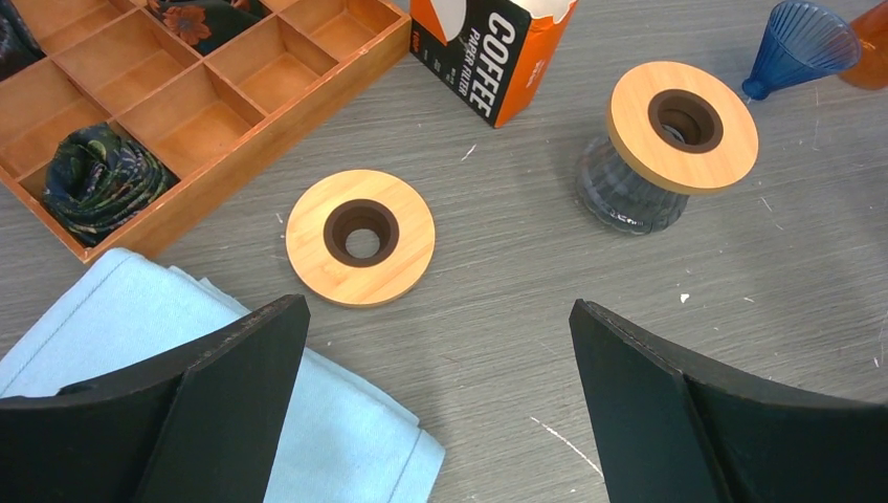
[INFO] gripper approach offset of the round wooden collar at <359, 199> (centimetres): 19.6
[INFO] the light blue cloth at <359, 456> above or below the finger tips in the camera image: below
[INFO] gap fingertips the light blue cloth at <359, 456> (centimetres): 18.0
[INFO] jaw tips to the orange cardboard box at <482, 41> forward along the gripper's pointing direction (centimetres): 30.5
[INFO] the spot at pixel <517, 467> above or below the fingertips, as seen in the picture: below
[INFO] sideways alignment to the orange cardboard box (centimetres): 3.6 to the right
